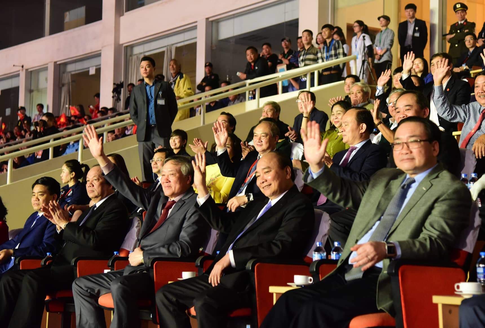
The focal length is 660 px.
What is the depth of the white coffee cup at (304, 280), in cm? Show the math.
Endpoints: (293, 279), (312, 281)
Physical size ≈ 9.6 cm
Size in the image = √((312 − 293)² + (281 − 279)²) = 19 px
Depth = focal length × physical size / size in the image = 660 × 9.6 / 19 = 333.5 cm
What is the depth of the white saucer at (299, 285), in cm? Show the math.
Endpoints: (286, 283), (309, 284)
Physical size ≈ 11.3 cm
Size in the image = √((309 − 286)² + (284 − 283)²) = 23 px
Depth = focal length × physical size / size in the image = 660 × 11.3 / 23 = 324.3 cm
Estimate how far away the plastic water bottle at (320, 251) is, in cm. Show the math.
Endpoints: (319, 241), (319, 259)
Physical size ≈ 10.1 cm
Size in the image = 259 − 241 = 18 px
Depth = focal length × physical size / size in the image = 660 × 10.1 / 18 = 370.3 cm
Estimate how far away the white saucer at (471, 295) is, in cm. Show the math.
Endpoints: (455, 292), (484, 293)
Physical size ≈ 11.5 cm
Size in the image = √((484 − 455)² + (293 − 292)²) = 29 px
Depth = focal length × physical size / size in the image = 660 × 11.5 / 29 = 261.7 cm
